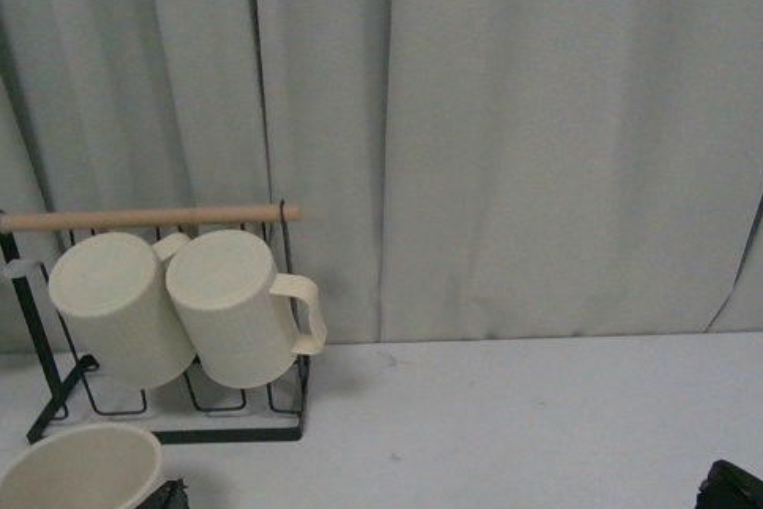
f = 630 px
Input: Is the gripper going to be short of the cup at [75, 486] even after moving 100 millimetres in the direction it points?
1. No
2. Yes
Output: 2.
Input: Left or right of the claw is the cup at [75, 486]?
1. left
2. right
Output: 1.
